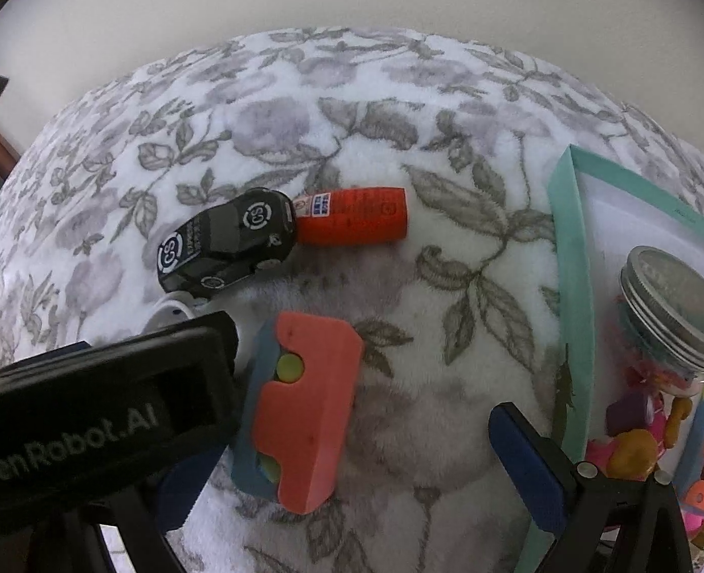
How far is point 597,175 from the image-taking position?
12.9cm

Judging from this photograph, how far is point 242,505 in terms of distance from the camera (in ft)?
0.327

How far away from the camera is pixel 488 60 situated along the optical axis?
0.209m

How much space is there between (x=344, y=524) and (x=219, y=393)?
0.085 meters

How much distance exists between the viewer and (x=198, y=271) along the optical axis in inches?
4.49

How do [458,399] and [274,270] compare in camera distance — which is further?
[274,270]

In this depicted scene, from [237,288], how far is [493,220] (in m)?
0.127

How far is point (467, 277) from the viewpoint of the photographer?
0.131 meters

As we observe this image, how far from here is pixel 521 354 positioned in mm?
115

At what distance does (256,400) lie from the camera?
0.327 ft

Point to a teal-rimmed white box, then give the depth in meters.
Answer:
[568,278], 0.113 meters

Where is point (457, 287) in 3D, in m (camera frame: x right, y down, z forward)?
(0.045, 0.000, 0.129)

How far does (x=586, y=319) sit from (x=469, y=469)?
7.3 cm

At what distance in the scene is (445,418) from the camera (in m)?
0.109

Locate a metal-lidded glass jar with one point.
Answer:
[677,309]

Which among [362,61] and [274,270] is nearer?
[274,270]

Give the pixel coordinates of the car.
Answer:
(228, 245)

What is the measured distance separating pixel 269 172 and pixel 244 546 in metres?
0.189

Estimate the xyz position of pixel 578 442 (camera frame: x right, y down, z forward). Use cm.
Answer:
(7.6, 5.0, 7.4)
